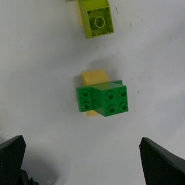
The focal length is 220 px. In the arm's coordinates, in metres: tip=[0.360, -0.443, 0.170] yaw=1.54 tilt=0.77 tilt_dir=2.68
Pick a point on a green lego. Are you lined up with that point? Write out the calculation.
Green lego: at (101, 98)
Going straight down, the gripper lands at: (42, 105)
Gap right in the picture ≈ 0.056 m
Gap up in the picture ≈ 0.015 m
Picture right, in the arm's axes = (cos(yaw), sin(yaw)) = (cos(1.54), sin(1.54)) = (0.031, 1.000)
Picture up, in the arm's axes = (-sin(yaw), cos(yaw)) = (-1.000, 0.031)
Move = gap right · picture right + gap up · picture up = 0.056 · (0.031, 1.000) + 0.015 · (-1.000, 0.031) = (-0.013, 0.056) m
Target = tip + move = (0.360, -0.443) + (-0.013, 0.056) = (0.347, -0.387) m
Length of the move = √((-0.013)² + 0.056²) = 0.057 m
Lined up (within 0.02 m)? 0.057 ≥ 0.02, so no
